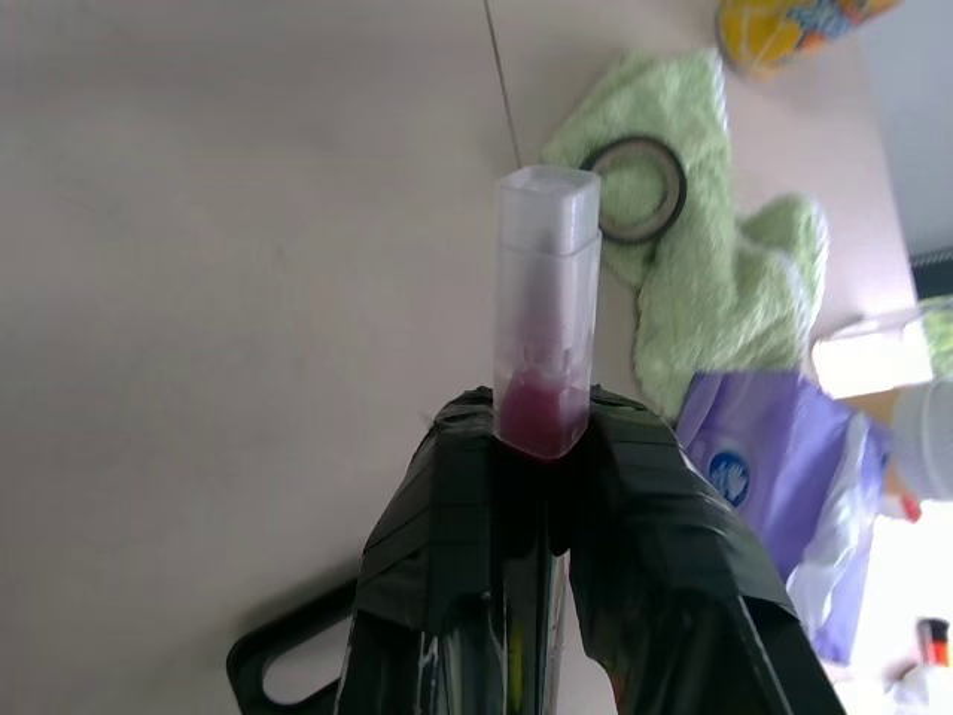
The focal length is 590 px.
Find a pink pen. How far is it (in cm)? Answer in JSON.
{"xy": [547, 204], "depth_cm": 6.2}
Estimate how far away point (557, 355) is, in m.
0.068
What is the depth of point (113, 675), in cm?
17.1
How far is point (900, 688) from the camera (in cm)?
36.8
